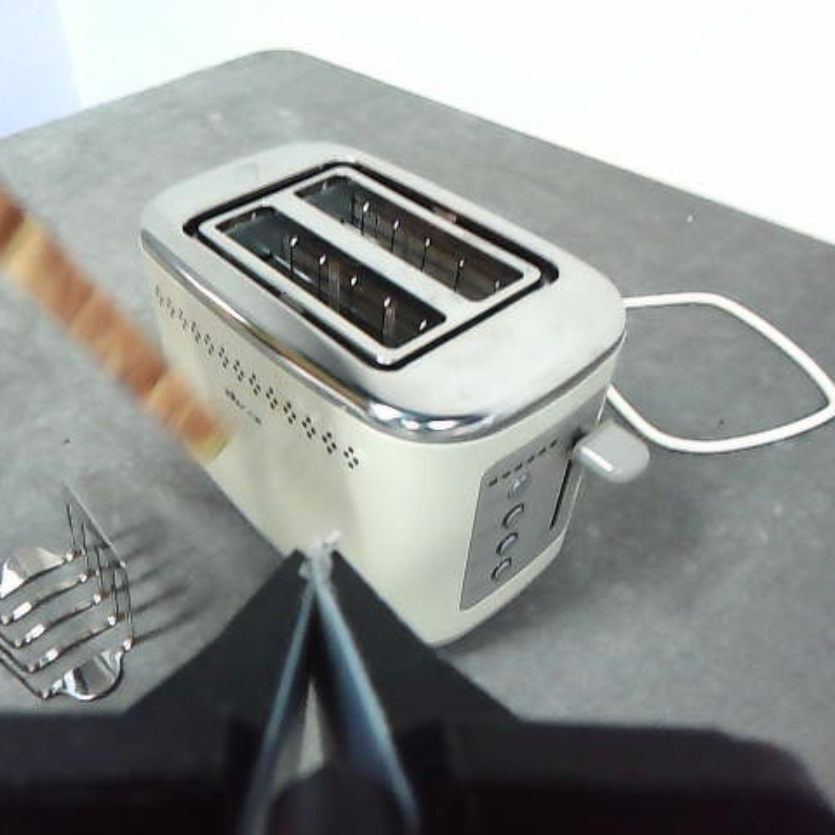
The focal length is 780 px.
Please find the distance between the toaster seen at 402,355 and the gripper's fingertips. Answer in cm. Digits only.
20.4

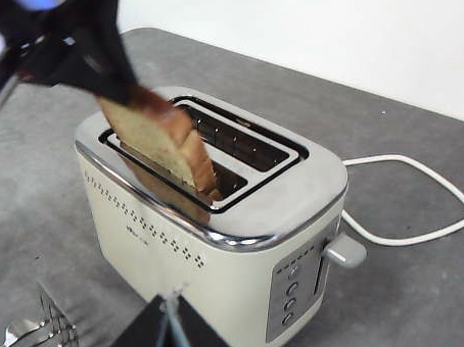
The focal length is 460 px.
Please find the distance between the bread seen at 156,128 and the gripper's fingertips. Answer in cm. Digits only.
22.4

